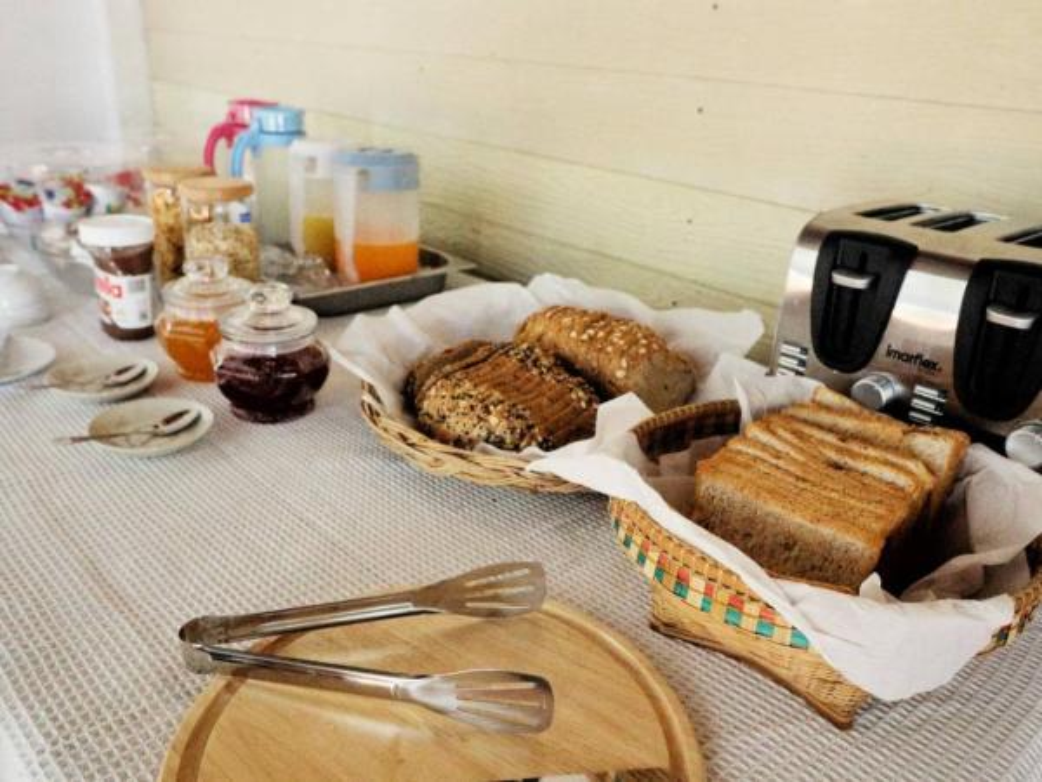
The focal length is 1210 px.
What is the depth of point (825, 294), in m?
0.954
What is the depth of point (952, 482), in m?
0.860
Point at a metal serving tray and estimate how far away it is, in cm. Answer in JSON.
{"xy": [386, 287], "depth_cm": 136.7}
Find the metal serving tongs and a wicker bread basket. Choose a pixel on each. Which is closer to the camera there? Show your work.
Metal serving tongs: pixel (424, 690), depth ~ 73.6 cm
Wicker bread basket: pixel (454, 456), depth ~ 95.1 cm
Depths: 73.6 < 95.1
Answer: metal serving tongs
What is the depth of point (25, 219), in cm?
150.0
